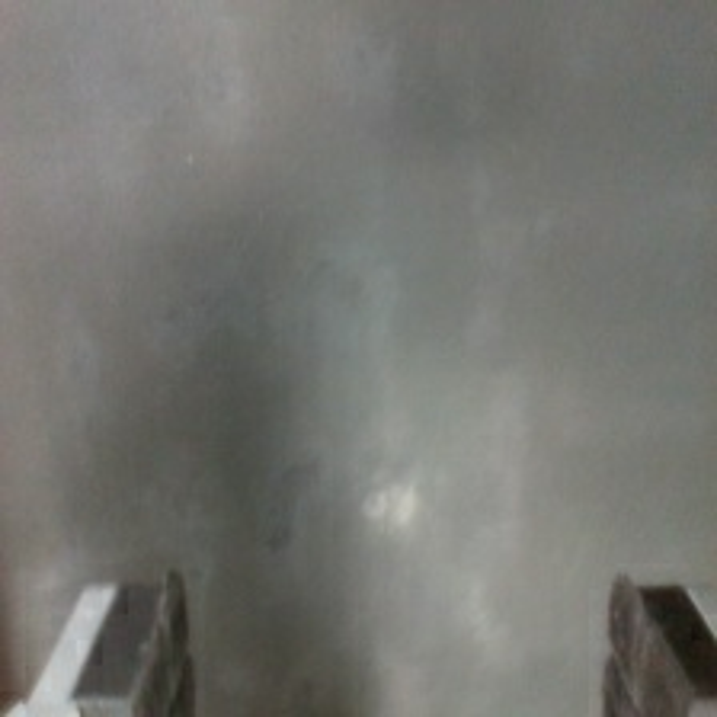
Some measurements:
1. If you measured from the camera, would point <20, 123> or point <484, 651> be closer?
point <20, 123>
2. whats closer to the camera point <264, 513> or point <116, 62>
point <116, 62>
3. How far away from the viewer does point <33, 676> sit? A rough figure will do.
~14 cm
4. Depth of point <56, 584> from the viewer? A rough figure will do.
~13 cm
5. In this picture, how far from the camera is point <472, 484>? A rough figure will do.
~15 cm
